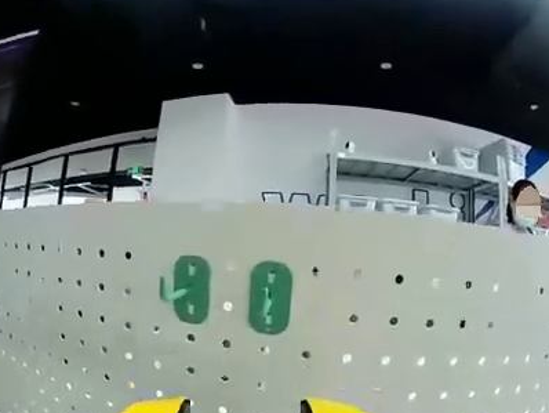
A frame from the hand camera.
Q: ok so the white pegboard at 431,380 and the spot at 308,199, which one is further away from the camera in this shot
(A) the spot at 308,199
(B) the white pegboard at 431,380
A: A
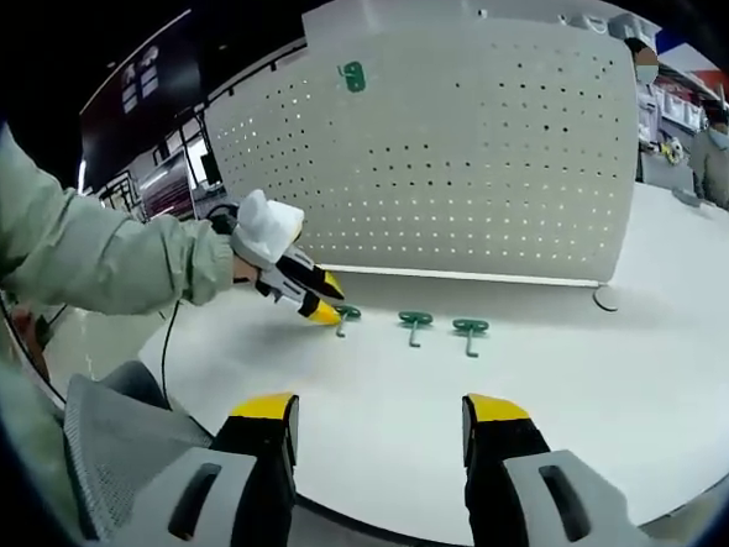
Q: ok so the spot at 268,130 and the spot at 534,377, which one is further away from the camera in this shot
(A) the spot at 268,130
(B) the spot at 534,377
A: A
